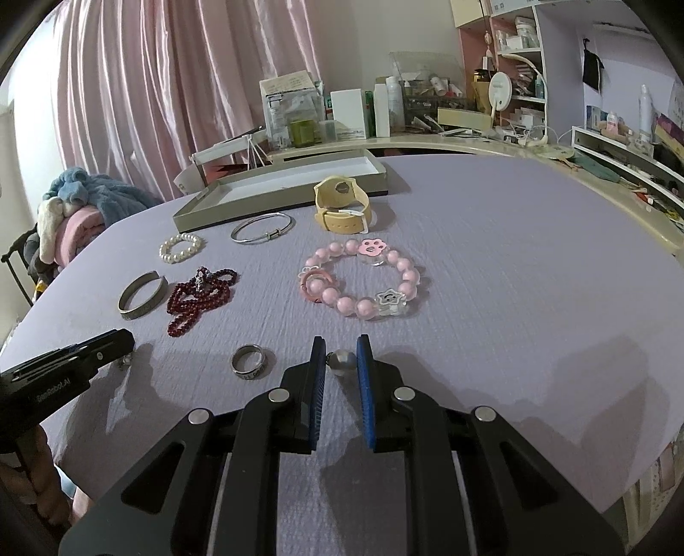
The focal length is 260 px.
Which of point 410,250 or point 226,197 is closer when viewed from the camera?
point 410,250

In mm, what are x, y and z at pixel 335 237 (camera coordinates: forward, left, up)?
(243, 6, 38)

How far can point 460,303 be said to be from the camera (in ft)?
0.506

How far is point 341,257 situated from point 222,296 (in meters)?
0.100

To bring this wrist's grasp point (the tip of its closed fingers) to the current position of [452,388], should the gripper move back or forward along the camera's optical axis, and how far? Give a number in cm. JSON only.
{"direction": "back", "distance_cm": 1.8}

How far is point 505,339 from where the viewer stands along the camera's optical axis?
0.415ft

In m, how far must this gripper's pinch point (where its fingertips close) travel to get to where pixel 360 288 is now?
0.059

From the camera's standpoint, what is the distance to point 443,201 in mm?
282

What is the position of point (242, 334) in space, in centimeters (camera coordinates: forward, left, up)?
(15.9, 6.4, -3.6)

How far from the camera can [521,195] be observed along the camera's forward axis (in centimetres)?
28.2

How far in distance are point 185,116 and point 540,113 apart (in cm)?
149.8

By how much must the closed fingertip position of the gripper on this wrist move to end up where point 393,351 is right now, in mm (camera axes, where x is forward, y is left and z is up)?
(5, -27, -2)

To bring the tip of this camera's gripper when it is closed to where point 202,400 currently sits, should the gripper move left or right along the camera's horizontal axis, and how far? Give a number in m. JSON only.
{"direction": "left", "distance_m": 0.078}

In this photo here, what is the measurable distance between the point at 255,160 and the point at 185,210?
0.489 metres

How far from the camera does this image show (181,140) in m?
0.923

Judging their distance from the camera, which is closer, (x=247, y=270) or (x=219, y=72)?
(x=247, y=270)

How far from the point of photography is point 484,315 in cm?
14.3

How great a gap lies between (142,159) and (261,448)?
1.501 meters

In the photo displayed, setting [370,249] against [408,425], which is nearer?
[408,425]

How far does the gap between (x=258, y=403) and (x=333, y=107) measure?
93.8cm

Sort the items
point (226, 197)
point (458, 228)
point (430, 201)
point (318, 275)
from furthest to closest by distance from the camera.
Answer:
1. point (226, 197)
2. point (430, 201)
3. point (458, 228)
4. point (318, 275)

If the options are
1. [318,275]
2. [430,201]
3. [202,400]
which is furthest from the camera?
[430,201]

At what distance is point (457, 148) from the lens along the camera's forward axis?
25.49 inches

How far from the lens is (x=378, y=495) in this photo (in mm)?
77

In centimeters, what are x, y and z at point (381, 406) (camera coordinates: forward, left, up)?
(7.1, -1.2, -3.8)

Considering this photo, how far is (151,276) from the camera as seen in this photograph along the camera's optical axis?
23.6cm

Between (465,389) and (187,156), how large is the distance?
4.364ft
